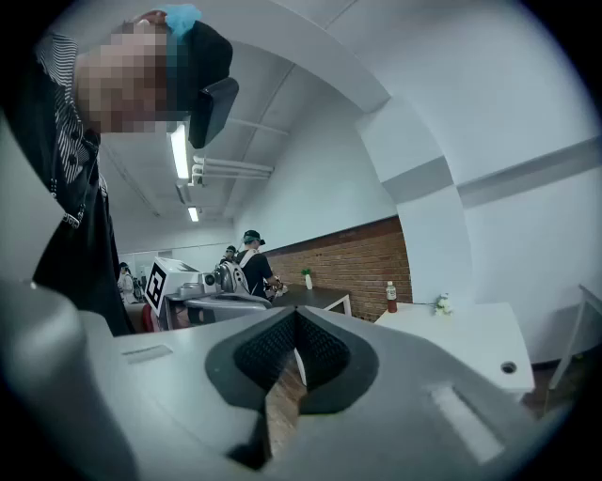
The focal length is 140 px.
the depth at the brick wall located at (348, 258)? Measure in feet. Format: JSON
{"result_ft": 4.1}

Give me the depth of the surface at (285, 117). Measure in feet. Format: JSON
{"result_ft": 4.6}

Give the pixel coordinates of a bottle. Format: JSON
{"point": [390, 296]}

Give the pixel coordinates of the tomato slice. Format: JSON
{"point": null}

